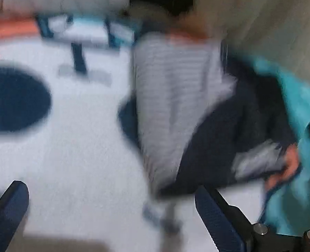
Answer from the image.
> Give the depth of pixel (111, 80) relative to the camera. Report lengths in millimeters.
It's about 208 mm away.
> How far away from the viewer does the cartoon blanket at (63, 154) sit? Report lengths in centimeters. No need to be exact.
The cartoon blanket at (63, 154) sits about 14 cm away.
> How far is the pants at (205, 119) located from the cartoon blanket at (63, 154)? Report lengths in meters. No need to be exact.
Estimated: 0.11 m.
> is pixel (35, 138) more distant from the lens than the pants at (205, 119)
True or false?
False.
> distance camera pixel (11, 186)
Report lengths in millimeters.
I'd say 91 mm.
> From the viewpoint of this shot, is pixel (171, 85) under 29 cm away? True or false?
True.
